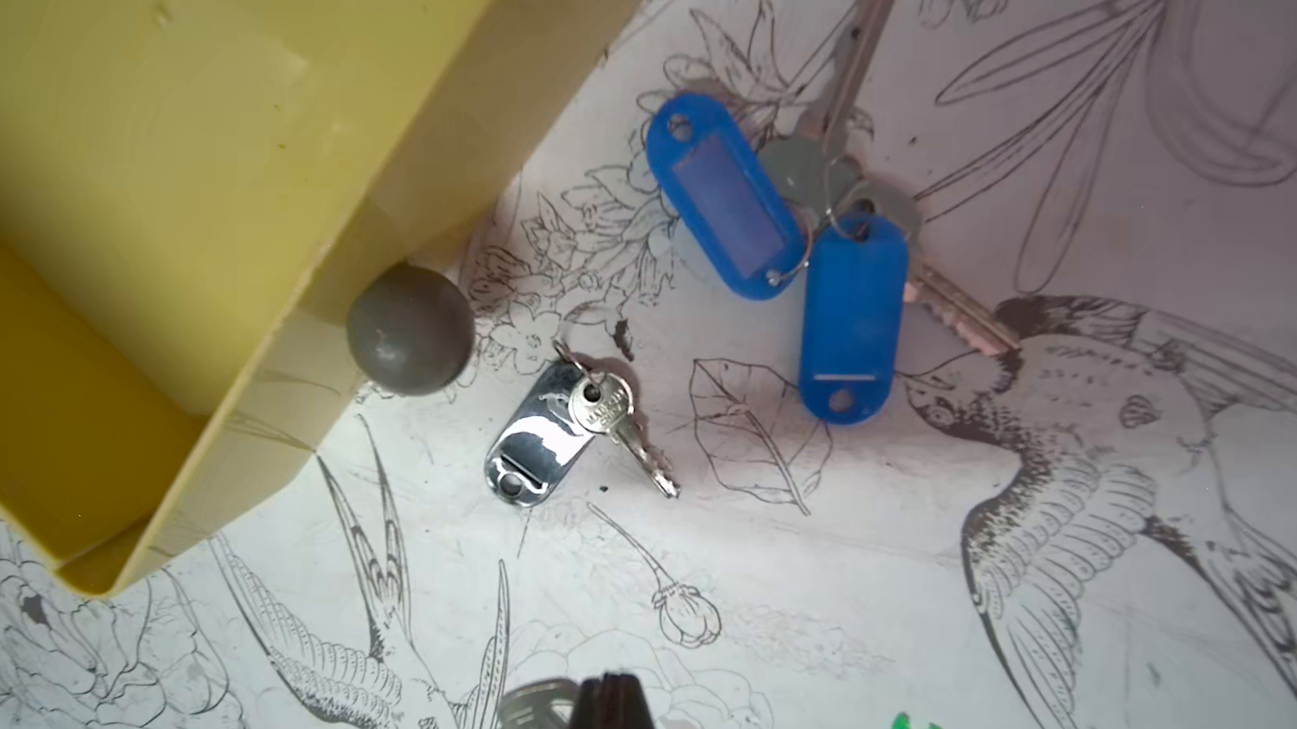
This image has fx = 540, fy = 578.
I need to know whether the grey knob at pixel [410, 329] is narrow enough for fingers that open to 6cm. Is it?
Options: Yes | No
Yes
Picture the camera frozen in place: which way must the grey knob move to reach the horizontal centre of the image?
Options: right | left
right
